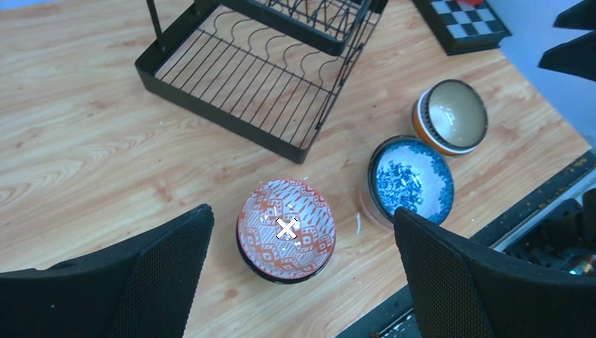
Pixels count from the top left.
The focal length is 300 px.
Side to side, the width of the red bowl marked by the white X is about 11.9 cm.
